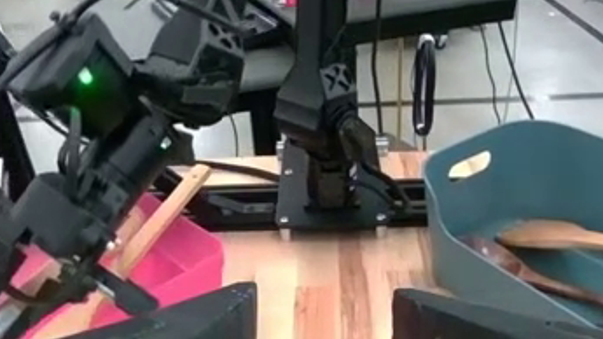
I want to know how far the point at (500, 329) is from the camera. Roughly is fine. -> Roughly 72 millimeters.
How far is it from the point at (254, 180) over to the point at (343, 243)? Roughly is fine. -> I get 174 millimeters.
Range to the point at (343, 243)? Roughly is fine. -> That's 627 millimeters.
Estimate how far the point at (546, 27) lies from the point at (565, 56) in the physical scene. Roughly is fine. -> The distance is about 591 millimeters.
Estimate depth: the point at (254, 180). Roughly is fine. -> Maybe 745 millimeters.
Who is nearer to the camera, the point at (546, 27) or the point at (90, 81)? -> That's the point at (90, 81).
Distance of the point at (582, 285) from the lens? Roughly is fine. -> 541 millimeters from the camera.
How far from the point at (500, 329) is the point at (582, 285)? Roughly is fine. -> Around 537 millimeters, point to point.
